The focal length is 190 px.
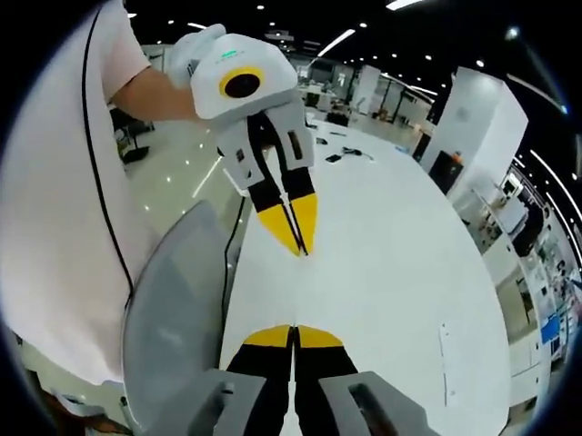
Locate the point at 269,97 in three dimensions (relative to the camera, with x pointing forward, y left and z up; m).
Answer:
(0.114, 0.016, 0.100)

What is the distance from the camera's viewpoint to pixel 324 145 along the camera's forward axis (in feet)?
3.369

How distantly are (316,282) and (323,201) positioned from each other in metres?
0.318

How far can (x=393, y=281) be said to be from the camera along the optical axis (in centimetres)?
48.2

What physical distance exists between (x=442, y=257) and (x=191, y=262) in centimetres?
83.3

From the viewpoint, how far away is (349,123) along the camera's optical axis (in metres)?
4.292

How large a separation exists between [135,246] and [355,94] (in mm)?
6532

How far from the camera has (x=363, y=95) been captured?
14.846 ft

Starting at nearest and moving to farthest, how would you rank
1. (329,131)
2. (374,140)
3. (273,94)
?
(273,94) → (329,131) → (374,140)

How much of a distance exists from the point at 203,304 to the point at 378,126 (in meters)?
6.134

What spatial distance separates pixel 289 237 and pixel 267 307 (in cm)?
28.1

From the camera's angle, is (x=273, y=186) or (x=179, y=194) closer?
(x=273, y=186)

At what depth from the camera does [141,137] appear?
3.033 metres

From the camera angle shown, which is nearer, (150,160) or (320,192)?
(320,192)

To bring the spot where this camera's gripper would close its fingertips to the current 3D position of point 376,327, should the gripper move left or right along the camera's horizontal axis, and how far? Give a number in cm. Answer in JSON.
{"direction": "right", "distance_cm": 18.8}

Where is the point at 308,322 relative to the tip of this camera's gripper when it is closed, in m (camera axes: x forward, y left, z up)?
(0.249, -0.025, -0.132)

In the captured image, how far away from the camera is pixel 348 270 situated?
483 millimetres

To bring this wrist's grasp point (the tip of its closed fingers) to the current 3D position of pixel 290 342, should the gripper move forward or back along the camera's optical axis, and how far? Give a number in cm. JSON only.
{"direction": "back", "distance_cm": 4.0}

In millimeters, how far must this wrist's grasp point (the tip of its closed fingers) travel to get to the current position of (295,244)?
55

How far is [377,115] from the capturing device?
4.843m

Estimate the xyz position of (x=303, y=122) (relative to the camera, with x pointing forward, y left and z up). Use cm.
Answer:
(13.6, -0.9, 9.0)

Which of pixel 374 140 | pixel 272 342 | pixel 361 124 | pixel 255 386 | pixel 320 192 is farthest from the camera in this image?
pixel 361 124

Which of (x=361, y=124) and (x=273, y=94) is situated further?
(x=361, y=124)

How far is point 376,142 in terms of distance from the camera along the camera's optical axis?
1380mm

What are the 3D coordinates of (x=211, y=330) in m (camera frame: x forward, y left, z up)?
(0.327, 0.160, -0.193)

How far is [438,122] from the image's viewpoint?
2.065 metres

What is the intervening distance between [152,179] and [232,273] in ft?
8.851
